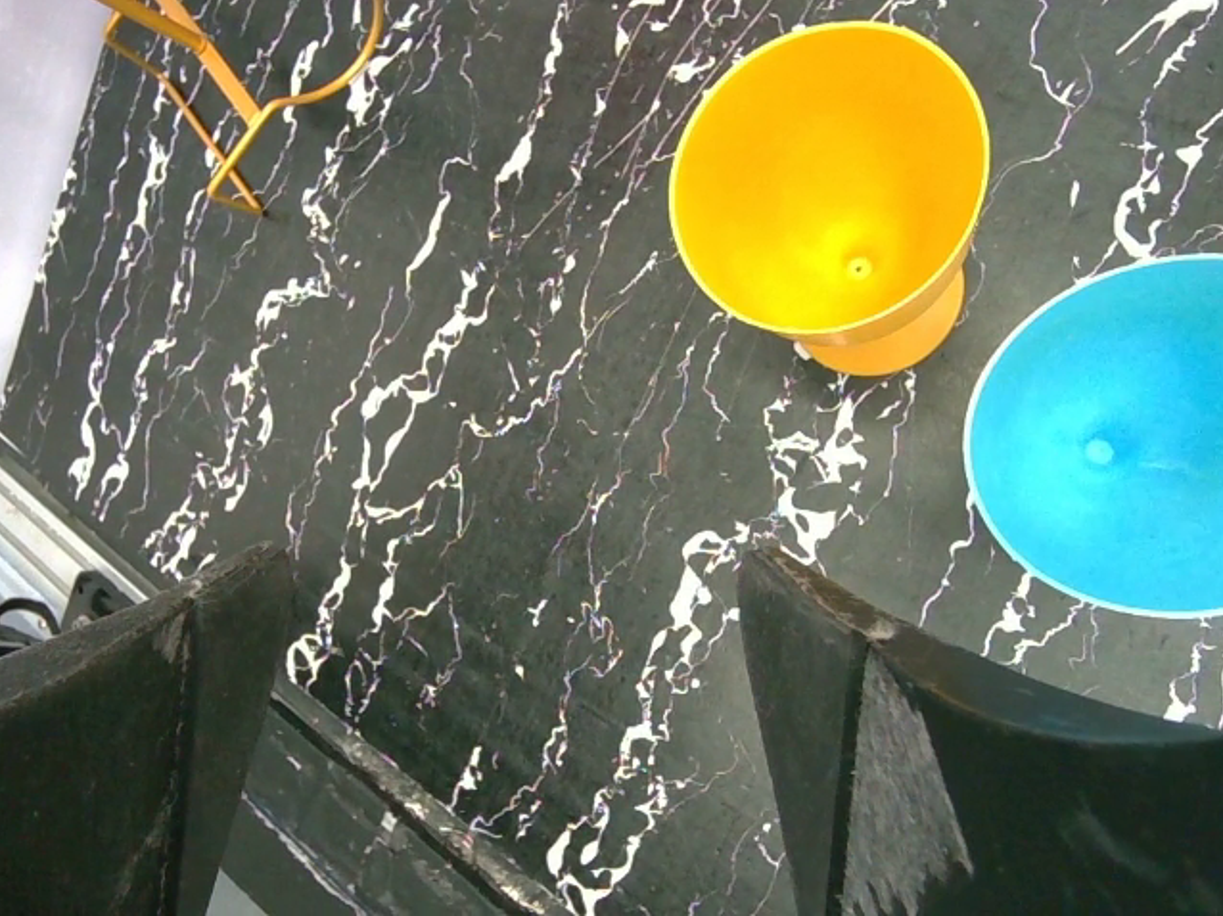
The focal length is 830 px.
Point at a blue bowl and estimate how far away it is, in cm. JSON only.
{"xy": [1164, 422], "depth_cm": 26.6}
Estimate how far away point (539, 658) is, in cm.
44.5
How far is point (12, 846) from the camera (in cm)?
7.2
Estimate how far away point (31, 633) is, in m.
0.640
